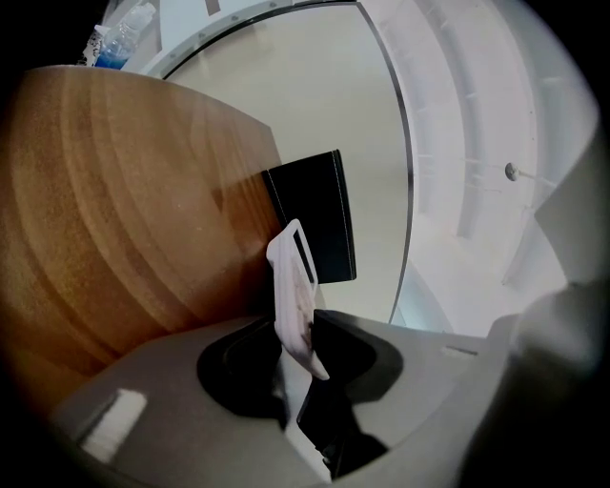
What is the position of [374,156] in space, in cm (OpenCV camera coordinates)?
(13.7, -16.4, 24.0)

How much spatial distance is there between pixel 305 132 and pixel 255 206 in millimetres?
196

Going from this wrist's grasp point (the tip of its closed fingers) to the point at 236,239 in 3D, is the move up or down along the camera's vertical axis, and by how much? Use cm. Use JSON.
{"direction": "up", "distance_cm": 5.4}

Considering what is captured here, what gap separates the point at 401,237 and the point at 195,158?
16.09 inches

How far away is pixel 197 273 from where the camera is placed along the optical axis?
0.210ft

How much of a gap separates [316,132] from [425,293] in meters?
3.358

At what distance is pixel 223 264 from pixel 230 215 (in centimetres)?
3.7

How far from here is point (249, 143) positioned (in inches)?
5.58

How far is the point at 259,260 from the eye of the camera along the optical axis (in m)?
0.127

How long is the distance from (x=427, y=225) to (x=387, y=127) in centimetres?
388.0

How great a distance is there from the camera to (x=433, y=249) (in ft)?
8.015

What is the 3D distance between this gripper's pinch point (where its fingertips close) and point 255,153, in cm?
17.9

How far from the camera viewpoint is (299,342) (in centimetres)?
8.2

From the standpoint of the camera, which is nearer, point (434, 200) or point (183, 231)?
point (183, 231)

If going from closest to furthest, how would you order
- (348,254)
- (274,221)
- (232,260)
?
(232,260) → (274,221) → (348,254)

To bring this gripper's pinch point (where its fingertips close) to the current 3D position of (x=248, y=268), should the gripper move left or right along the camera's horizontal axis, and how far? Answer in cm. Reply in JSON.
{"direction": "left", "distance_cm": 5.1}

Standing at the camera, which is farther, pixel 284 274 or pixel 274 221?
pixel 274 221

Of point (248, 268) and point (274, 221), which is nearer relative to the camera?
point (248, 268)

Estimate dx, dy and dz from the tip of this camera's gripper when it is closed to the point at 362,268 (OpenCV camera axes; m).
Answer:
(0.158, 0.023, 0.274)

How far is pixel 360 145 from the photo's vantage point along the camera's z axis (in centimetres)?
23.2

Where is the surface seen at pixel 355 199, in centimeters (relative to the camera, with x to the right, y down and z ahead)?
(11.1, -8.8, 28.9)

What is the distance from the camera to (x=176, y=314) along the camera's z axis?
0.047 meters

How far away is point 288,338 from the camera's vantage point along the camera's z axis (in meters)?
0.081

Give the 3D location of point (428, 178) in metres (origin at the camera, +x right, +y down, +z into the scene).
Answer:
(2.876, -1.440, 2.543)

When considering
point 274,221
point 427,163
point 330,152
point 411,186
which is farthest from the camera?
point 427,163

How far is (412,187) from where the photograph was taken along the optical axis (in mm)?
261

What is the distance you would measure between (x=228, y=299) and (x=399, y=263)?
434mm
